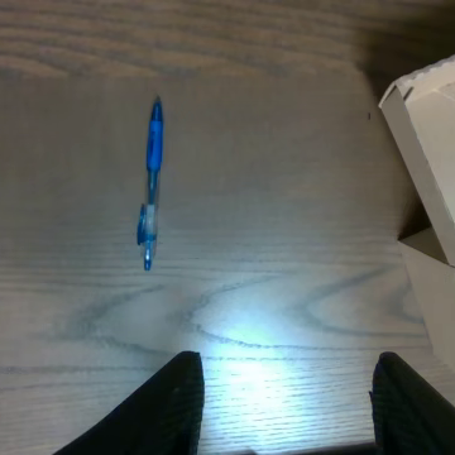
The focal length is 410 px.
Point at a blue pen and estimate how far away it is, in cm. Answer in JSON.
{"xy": [145, 234], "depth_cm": 35.7}
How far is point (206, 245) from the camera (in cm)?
37.3
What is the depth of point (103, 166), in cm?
34.4
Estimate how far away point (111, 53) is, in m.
0.330
